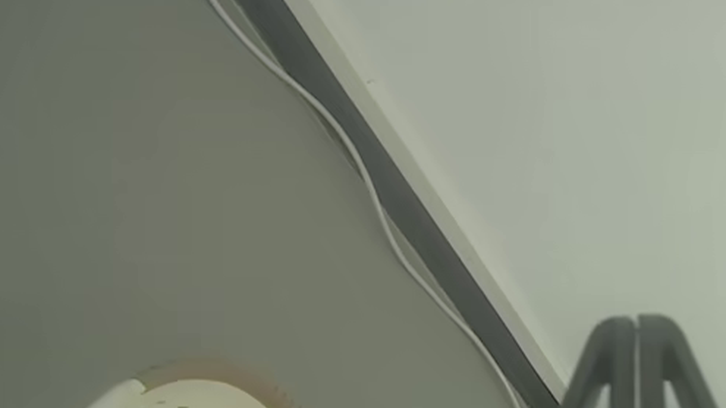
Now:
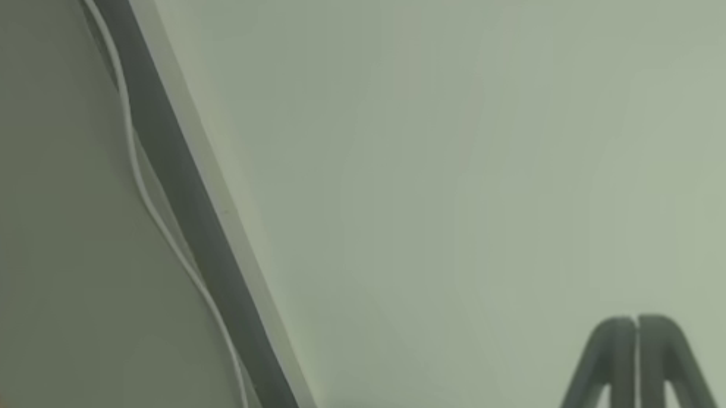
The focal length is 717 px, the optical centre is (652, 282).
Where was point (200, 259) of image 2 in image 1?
[459, 305]
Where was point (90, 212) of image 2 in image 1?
[366, 285]
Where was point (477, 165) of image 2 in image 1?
[671, 155]
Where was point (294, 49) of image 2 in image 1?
[488, 98]
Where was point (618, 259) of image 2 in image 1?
out of view
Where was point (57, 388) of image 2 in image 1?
out of view
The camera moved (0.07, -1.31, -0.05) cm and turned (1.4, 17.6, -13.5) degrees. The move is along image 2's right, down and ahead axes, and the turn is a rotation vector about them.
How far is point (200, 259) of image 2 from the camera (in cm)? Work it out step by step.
In image 1: (459, 305)
Lens distortion: too large to triangulate
Depth by eye ≈ 72.0 cm
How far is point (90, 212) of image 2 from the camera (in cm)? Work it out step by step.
In image 1: (366, 285)
Lens distortion: too large to triangulate
Depth by eye ≈ 60.9 cm
